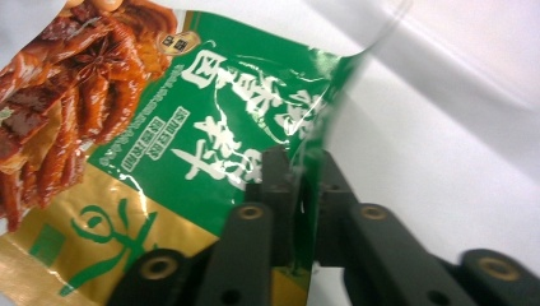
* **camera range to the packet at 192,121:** 13 cm
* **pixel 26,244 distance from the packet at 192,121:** 9 cm
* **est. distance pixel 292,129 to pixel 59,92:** 12 cm
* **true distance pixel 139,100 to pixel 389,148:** 12 cm
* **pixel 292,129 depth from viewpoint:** 12 cm
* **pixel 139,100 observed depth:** 13 cm
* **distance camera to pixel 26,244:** 12 cm
